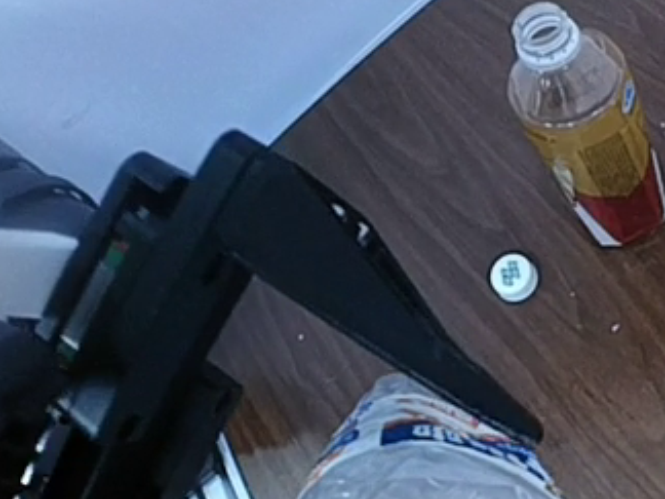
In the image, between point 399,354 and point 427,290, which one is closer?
point 399,354

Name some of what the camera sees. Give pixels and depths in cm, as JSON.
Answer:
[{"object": "white-and-blue label", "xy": [434, 434], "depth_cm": 12.7}, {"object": "amber bottle", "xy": [594, 136], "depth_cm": 32.9}]

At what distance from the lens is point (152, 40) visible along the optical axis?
23.58 inches

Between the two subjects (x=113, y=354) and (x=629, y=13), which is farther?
(x=629, y=13)

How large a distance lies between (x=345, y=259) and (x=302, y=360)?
41.8 centimetres

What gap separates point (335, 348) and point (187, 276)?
39.7 centimetres

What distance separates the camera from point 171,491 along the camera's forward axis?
180mm

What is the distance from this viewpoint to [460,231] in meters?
0.504

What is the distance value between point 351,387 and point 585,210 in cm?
21.3

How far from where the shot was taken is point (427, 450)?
0.397ft

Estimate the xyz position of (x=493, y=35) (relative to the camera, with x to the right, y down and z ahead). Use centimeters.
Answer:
(13.4, -18.5, 56.9)

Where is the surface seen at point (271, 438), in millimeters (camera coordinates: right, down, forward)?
(-49, 145, 526)

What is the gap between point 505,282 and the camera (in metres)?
0.452

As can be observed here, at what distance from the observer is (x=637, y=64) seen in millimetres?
476

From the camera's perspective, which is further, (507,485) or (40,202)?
(40,202)

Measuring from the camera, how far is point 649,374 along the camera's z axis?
0.381m

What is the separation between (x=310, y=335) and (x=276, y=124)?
0.261m

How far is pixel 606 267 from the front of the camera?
426 millimetres
